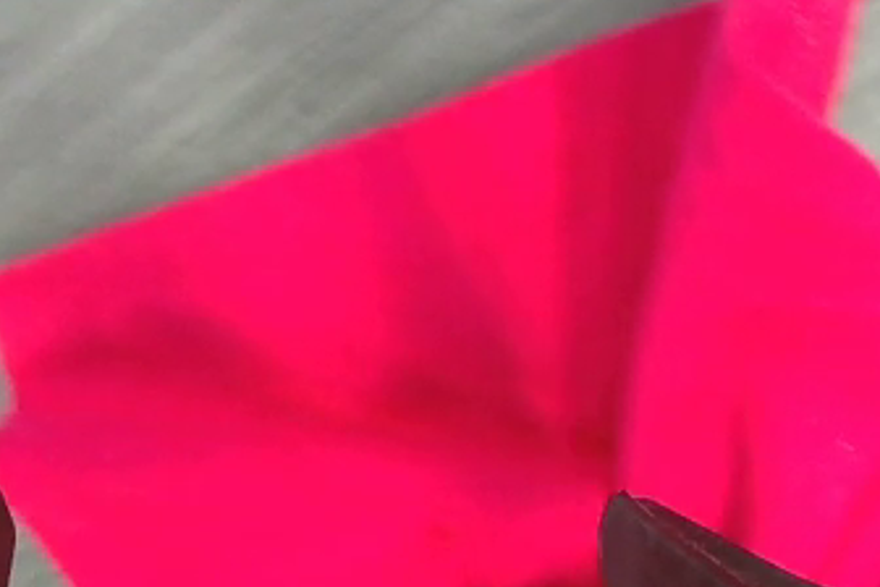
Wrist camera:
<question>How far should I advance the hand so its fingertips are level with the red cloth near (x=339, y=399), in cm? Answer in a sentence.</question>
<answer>The along-axis distance from the fingertips to the red cloth works out to 3.4 cm.</answer>
